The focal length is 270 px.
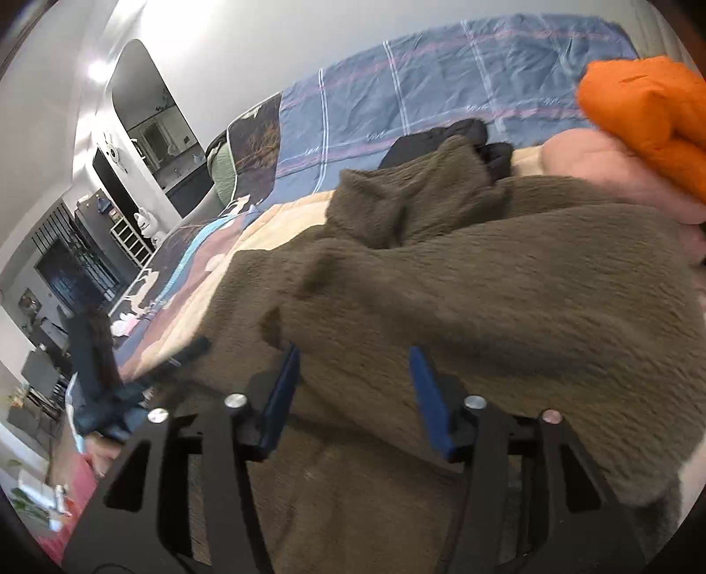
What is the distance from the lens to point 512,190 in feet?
0.832

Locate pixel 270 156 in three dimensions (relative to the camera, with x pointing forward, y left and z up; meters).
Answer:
(1.137, 0.389, 0.587)

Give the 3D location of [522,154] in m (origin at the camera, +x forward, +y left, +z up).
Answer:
(0.449, -0.357, 0.270)

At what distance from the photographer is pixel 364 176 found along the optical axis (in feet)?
1.208

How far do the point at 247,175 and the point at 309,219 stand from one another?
0.809 metres

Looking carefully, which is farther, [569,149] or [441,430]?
[569,149]

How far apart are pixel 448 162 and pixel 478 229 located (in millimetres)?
148

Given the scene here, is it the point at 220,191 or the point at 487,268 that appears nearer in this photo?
the point at 487,268

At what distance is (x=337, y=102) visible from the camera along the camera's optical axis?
2.875 ft

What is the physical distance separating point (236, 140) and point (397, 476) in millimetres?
1530

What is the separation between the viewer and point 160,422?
62 mm

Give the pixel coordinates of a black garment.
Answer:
(441,137)

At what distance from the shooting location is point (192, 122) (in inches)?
57.33

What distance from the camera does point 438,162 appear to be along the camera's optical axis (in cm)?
30.3

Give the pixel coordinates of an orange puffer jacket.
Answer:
[649, 115]

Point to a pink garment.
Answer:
(595, 168)

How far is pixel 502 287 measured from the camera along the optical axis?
0.157 metres

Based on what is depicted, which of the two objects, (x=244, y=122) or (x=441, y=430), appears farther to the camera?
(x=244, y=122)

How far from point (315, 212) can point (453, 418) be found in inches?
26.85

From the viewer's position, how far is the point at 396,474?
0.155 meters
